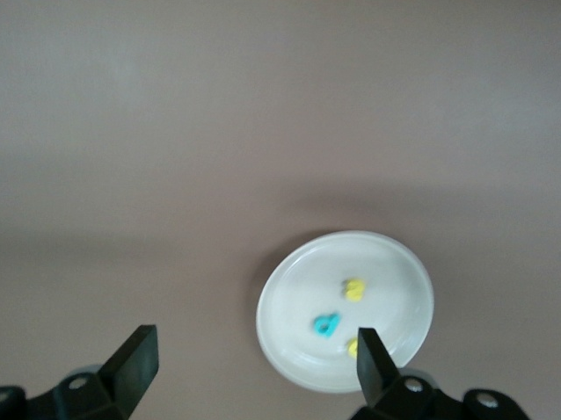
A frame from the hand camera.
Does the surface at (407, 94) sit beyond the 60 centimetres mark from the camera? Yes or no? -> No.
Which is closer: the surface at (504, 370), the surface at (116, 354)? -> The surface at (116, 354).
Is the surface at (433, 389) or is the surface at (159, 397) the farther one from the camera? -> The surface at (159, 397).
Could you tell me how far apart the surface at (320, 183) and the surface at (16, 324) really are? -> 38.1 centimetres.
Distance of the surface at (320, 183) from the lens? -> 36.4 centimetres.
